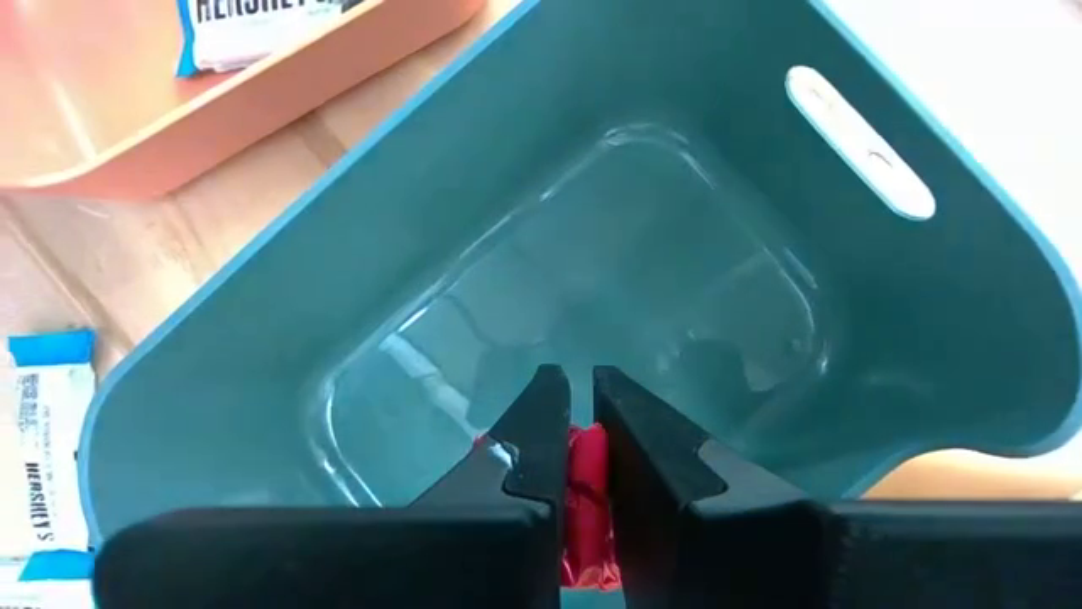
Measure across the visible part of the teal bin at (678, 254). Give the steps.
True size ≈ 17.8 cm
Edge pixels: (217, 274), (1039, 231)
Size in pixels = √((1039 − 217)² + (274 − 231)²) = 823 px
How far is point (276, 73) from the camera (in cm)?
16.6
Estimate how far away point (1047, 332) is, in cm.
11.3
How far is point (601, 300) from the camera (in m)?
0.193
